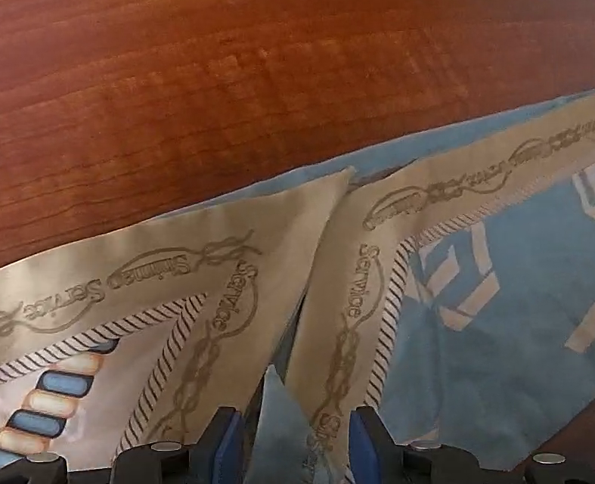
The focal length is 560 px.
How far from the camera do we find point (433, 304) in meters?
0.213

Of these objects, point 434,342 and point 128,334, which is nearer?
point 128,334

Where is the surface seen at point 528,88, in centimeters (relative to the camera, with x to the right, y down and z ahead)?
(12.4, -8.5, 28.2)

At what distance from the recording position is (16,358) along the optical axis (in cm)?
16.3

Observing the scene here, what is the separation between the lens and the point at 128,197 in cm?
19.6

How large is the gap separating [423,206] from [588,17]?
23.4 cm

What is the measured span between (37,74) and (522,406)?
23.6cm

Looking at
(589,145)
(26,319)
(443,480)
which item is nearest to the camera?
(443,480)

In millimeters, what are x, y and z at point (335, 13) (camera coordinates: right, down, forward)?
(18, -110, 257)

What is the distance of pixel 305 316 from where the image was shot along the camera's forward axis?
0.644 feet

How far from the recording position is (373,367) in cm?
19.7

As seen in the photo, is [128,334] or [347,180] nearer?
[128,334]

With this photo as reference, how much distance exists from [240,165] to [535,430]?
0.159m

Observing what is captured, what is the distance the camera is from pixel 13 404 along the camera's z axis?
0.159 meters

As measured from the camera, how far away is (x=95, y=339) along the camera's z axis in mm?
173

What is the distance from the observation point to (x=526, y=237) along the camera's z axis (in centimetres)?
24.0

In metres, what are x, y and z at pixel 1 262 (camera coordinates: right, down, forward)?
(-0.100, 0.006, 0.173)

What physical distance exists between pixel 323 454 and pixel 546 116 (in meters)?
0.209

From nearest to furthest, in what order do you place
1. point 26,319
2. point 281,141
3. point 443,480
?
point 443,480
point 26,319
point 281,141

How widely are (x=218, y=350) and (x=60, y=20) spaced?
153mm

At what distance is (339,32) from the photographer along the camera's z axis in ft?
0.831

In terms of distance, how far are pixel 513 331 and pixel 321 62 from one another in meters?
0.142
